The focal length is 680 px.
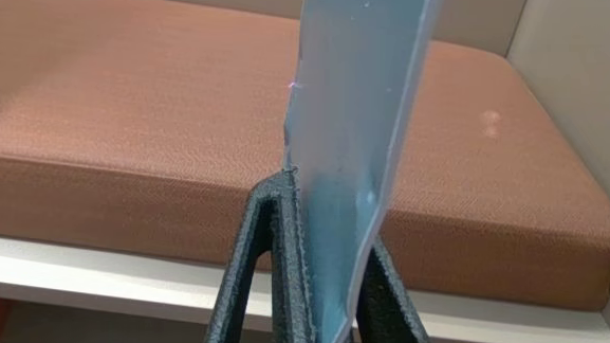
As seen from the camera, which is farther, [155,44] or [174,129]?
[155,44]

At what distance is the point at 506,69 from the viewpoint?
3.056 ft

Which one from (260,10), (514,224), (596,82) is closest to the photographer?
(514,224)

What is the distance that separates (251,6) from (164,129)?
38.6cm

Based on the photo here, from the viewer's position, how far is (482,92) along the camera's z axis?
832mm

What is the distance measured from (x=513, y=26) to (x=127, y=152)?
2.065ft

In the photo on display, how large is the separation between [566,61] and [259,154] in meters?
0.416

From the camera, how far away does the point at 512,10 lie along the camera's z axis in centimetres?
97.7

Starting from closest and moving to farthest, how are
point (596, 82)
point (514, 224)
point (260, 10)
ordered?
point (514, 224) < point (596, 82) < point (260, 10)

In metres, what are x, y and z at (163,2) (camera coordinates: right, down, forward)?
(-0.191, -0.223, 0.913)

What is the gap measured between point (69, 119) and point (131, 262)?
0.459 feet

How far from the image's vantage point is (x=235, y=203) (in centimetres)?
57.5

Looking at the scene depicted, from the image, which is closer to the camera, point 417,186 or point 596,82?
point 417,186

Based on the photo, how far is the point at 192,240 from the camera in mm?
589

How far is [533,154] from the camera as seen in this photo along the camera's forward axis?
0.712 metres

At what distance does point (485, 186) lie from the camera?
63.4cm

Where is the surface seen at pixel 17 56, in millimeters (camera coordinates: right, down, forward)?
(-299, -119, 690)

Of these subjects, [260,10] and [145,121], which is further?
[260,10]

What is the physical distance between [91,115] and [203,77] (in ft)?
0.490

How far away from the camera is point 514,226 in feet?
1.986

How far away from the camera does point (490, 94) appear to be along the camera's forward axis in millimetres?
829

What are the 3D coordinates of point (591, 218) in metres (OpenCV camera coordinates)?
(0.252, 0.043, 0.632)

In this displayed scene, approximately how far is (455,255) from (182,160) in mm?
253
